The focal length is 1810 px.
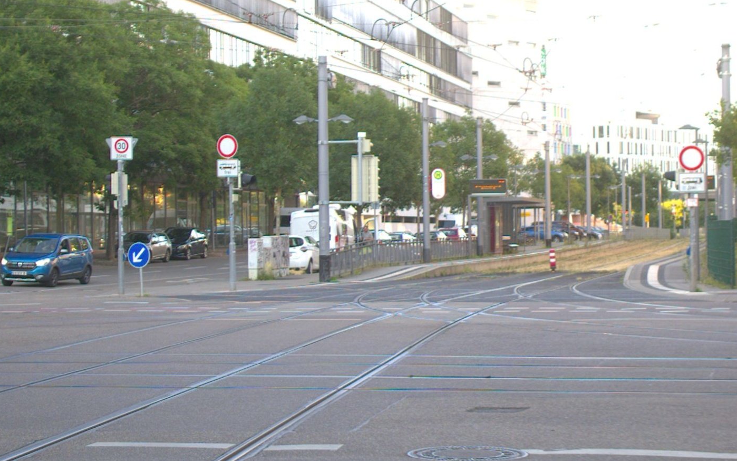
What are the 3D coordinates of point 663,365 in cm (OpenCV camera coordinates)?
(349, 158, 2141)

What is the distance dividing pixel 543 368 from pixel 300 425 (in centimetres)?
677

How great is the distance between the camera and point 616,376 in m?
19.9

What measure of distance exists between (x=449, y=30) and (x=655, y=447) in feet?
73.0

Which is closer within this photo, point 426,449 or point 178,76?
point 426,449

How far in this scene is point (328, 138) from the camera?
63.8 m

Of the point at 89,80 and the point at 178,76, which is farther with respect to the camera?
the point at 178,76

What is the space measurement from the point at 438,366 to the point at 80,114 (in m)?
47.3

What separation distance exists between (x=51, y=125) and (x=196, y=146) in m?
16.0

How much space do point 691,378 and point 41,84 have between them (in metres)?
44.3

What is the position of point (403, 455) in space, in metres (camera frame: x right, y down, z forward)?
(0.24, 1.55, 12.53)

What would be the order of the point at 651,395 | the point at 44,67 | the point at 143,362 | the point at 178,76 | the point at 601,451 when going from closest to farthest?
1. the point at 601,451
2. the point at 651,395
3. the point at 143,362
4. the point at 44,67
5. the point at 178,76

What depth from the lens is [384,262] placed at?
60.8m

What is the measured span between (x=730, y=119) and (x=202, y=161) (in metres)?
34.8

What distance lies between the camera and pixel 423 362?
73.0 ft

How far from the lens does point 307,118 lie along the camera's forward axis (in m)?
63.1

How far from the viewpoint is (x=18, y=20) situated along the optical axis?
62.0m

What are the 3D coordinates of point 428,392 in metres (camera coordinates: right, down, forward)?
(0.59, 1.58, 17.72)

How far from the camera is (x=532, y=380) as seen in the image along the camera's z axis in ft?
63.9

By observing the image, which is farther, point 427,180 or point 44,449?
point 427,180

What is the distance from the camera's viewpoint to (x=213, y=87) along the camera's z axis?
7670cm

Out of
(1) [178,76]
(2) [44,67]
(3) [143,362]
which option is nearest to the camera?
(3) [143,362]

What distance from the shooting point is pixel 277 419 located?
15.2 m
